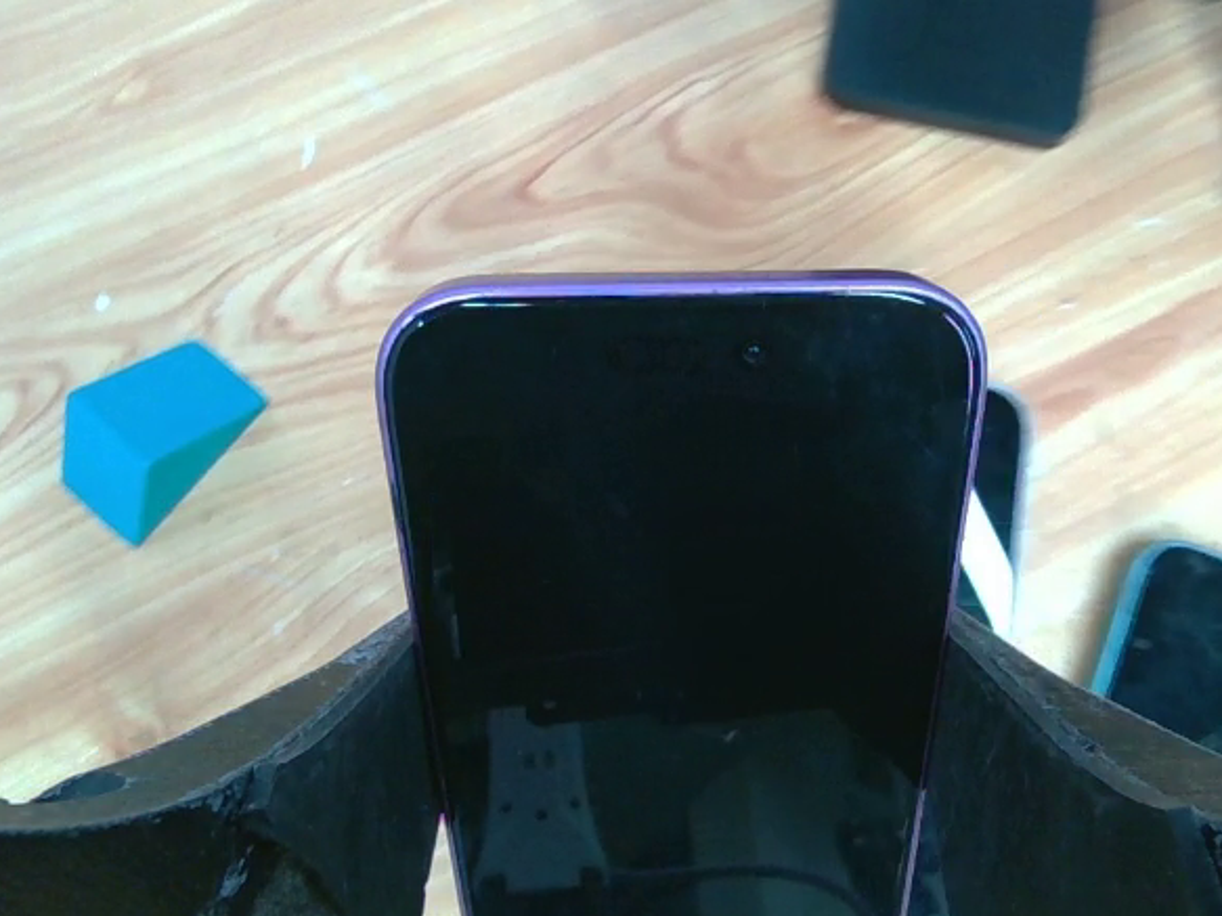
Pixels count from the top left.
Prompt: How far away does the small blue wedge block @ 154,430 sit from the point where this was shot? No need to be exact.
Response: Close to 8 in.

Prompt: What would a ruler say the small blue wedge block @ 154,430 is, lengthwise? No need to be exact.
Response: Roughly 2 in.

